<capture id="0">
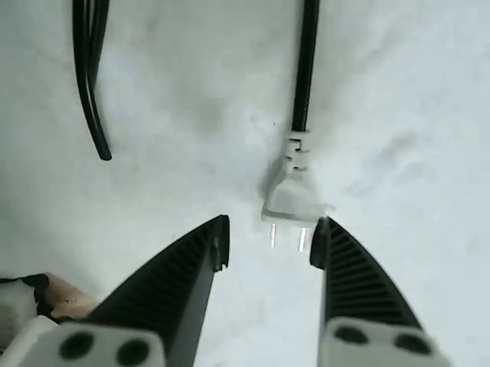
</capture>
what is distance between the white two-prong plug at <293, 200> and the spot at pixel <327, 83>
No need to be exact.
2 inches.
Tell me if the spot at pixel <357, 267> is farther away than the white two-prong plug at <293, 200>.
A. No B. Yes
A
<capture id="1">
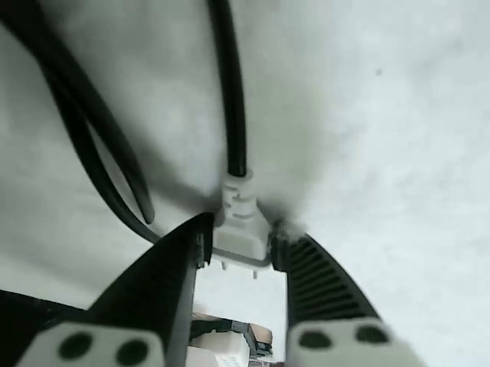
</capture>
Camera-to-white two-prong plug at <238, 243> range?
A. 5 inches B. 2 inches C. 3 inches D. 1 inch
A
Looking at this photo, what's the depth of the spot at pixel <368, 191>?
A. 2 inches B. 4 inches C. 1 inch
B
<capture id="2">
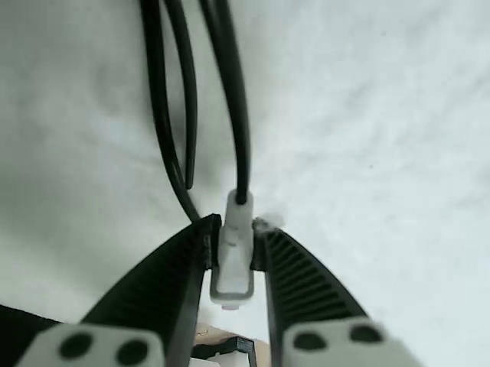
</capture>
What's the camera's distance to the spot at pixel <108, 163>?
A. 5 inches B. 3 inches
A
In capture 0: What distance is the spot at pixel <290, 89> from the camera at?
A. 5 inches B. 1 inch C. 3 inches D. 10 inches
A
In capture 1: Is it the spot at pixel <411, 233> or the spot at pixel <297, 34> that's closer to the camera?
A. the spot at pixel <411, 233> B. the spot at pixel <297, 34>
B
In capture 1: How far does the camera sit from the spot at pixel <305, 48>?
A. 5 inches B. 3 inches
B
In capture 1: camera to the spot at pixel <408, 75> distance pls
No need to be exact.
3 inches.
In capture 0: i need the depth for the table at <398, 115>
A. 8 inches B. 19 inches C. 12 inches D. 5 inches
D
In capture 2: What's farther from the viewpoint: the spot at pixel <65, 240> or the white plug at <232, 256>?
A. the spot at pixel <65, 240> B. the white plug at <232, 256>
A
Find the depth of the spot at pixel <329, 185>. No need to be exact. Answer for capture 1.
4 inches.
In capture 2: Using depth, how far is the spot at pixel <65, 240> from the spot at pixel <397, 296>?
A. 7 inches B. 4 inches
A
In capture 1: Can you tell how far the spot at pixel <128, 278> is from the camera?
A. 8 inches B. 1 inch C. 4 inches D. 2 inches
C
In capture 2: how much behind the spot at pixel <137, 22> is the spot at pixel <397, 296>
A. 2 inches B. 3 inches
B
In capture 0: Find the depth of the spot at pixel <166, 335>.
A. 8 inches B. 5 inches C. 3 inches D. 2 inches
C
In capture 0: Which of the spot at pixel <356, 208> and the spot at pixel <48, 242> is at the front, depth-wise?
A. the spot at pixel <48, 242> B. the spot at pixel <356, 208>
B
